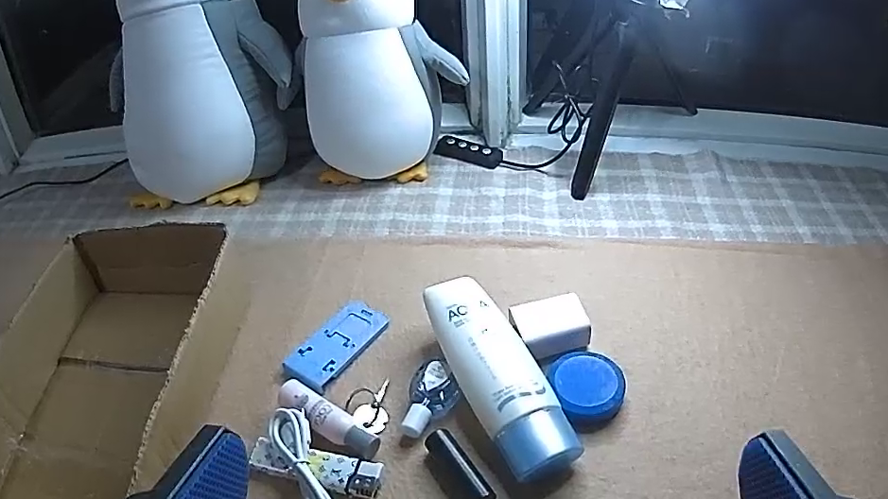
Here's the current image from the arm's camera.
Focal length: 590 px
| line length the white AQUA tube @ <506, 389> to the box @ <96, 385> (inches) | 11.7 |
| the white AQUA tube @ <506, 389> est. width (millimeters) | 45 |
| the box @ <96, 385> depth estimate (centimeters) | 34.9 |
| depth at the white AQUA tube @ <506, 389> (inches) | 12.6 |
